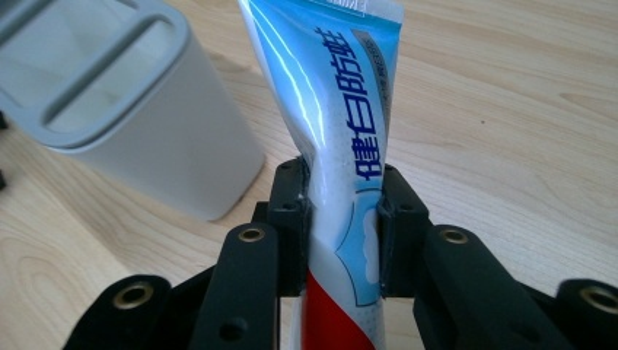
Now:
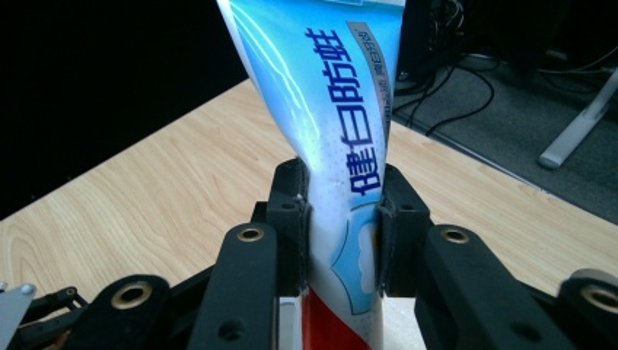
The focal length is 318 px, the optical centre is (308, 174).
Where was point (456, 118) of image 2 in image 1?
out of view
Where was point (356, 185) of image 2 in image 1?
moved
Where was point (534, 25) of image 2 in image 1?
out of view
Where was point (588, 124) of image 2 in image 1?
out of view
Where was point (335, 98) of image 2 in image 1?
moved
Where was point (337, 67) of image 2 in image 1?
moved
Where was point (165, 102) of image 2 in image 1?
out of view
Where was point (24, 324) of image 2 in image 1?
out of view
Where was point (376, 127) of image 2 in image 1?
moved
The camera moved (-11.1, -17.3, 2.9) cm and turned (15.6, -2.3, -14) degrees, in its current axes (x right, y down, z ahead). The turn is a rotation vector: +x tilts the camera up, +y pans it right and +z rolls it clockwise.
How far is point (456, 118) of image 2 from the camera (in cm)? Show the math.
Same point in image 1: out of view, so can't triangulate
Depth ≈ 139.1 cm
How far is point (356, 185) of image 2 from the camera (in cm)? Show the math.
Same point in image 1: it moved, so can't triangulate
Depth ≈ 8.1 cm
